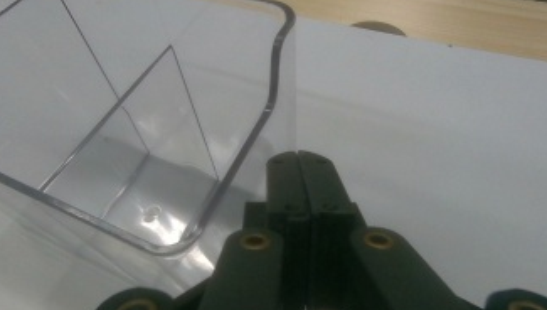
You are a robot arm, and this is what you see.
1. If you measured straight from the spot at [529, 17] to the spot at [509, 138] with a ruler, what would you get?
Roughly 14.5 centimeters
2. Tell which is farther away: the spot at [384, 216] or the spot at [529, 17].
The spot at [529, 17]
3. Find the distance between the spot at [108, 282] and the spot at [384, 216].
Roughly 12.4 centimeters
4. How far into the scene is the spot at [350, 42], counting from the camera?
Roughly 23.7 centimeters
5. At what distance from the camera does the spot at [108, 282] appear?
Roughly 15.3 centimeters
